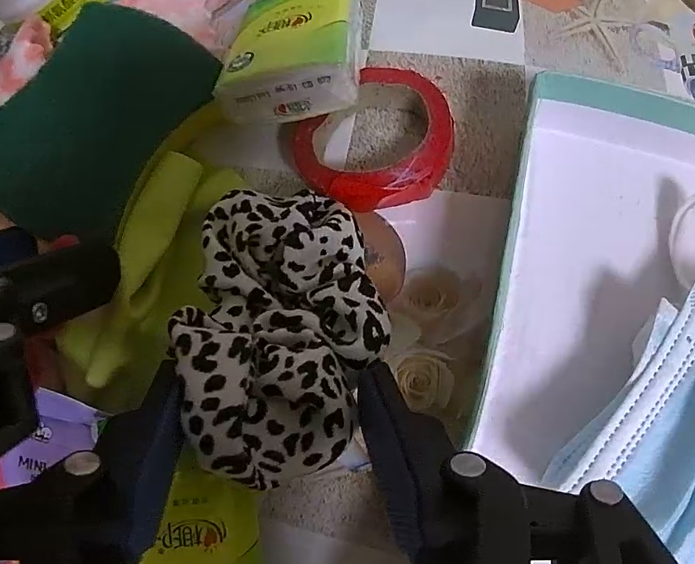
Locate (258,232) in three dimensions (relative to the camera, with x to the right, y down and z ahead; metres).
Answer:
(-0.026, -0.015, 0.142)

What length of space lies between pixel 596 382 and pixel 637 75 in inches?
4.98

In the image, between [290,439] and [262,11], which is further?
[262,11]

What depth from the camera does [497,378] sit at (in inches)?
5.73

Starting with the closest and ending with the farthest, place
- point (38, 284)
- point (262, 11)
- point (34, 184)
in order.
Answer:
point (38, 284)
point (34, 184)
point (262, 11)

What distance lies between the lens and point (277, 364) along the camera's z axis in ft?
0.367

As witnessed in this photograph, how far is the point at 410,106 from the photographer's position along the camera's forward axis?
0.176 meters

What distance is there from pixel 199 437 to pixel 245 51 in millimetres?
128

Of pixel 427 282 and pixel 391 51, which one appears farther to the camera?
pixel 391 51

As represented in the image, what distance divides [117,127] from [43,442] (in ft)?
0.353

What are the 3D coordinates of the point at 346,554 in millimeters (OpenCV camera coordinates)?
(3, 89, 141)

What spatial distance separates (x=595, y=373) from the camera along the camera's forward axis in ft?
0.460

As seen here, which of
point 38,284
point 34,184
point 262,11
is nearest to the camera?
point 38,284

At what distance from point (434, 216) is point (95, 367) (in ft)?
0.411

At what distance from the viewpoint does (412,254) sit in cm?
16.3

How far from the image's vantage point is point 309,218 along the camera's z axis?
5.81 inches

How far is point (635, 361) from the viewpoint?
0.124 metres

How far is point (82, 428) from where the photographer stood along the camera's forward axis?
0.131m

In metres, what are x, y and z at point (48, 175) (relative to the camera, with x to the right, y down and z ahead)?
(-0.098, -0.035, 0.134)

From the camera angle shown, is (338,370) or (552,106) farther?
(552,106)

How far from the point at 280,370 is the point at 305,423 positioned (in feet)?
0.045

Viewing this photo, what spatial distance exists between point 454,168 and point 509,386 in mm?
78

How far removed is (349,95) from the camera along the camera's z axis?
0.151 meters
